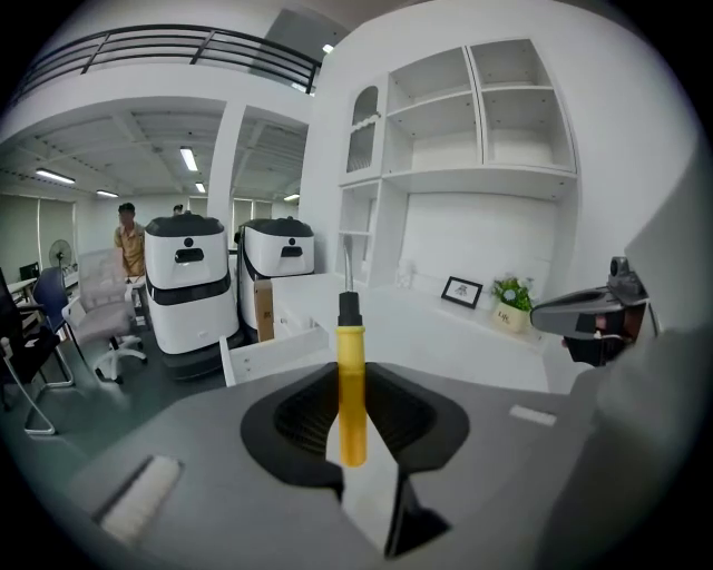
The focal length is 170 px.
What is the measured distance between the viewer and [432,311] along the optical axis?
22.59 inches

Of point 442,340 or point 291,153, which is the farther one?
point 291,153

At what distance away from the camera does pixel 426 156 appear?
2.332 ft

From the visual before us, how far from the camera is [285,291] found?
2.096ft

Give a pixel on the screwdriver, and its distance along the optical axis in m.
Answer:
(351,380), 0.101 m

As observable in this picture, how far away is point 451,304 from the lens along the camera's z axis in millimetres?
640

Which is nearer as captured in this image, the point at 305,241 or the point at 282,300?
the point at 282,300

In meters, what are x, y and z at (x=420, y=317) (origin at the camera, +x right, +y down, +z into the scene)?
(0.221, 0.117, 0.516)

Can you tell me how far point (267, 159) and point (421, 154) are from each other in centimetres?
359.6

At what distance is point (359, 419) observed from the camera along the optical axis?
0.319ft

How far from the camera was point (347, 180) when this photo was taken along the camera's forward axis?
802 millimetres

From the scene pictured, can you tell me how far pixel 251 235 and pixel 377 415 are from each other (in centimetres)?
130.5

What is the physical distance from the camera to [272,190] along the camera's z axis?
15.589 ft

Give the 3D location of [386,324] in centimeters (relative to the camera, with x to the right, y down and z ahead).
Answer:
(9.5, 12.1, 46.4)

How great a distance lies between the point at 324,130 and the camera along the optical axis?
1362 mm

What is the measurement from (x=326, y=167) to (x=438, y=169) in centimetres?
122.8

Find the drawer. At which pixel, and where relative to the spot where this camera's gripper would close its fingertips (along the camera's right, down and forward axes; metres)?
(280, 355), offset (-0.205, 0.148, 0.305)

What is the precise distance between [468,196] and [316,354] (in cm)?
87.7

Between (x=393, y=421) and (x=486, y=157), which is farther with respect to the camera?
(x=486, y=157)
